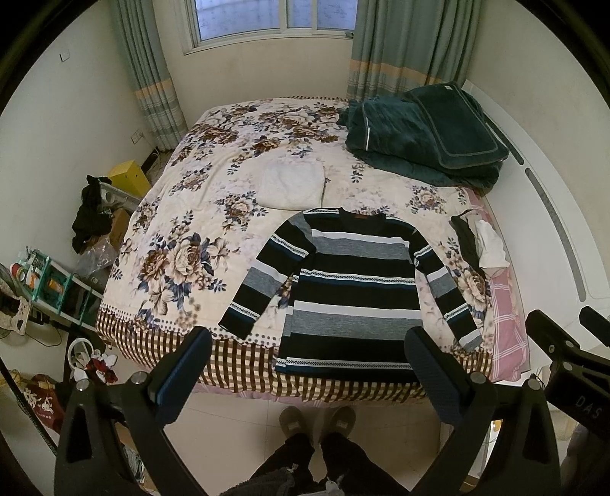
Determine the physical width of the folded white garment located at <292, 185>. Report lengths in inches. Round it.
Probably around 10 in.
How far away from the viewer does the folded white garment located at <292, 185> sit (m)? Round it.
Approximately 0.87 m.
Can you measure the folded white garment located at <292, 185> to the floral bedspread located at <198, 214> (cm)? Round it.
39 cm or so.
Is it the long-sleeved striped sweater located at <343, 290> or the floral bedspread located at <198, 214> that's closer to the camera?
The long-sleeved striped sweater, I think.
